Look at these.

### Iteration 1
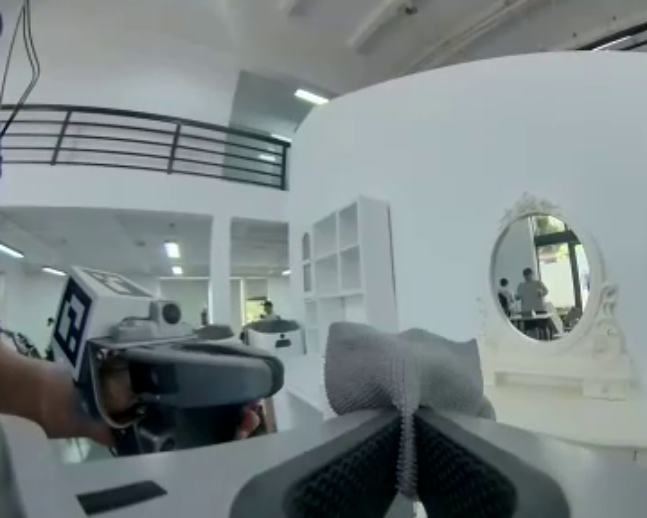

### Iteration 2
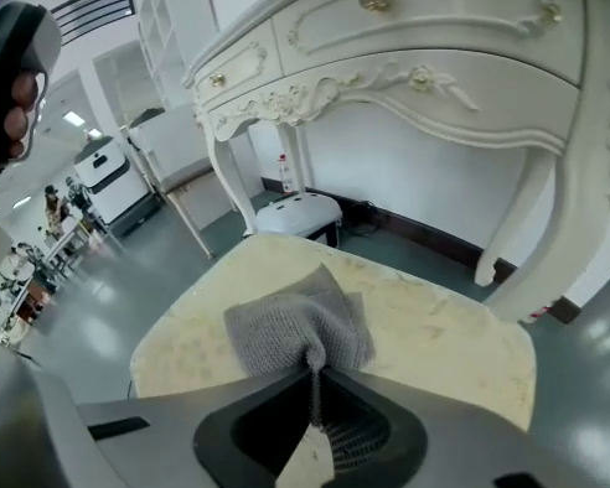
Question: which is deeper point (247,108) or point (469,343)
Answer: Point (247,108).

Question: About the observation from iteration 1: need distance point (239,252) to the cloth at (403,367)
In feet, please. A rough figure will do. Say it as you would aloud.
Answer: Fourteen feet.

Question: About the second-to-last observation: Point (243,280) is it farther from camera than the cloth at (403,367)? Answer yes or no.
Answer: Yes.

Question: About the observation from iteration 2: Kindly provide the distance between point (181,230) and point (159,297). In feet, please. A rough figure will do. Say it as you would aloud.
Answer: Two feet.

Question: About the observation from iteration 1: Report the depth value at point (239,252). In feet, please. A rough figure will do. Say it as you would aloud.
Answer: Fourteen feet.

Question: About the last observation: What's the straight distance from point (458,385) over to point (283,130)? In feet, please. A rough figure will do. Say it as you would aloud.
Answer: Three feet.

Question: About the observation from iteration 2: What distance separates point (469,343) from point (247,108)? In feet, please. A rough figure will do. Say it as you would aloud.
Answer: Two feet.

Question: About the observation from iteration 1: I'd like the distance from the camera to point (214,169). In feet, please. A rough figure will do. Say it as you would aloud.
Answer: Twelve feet.

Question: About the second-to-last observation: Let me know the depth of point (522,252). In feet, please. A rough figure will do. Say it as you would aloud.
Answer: Three feet.

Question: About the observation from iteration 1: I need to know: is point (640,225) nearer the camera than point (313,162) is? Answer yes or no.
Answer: Yes.

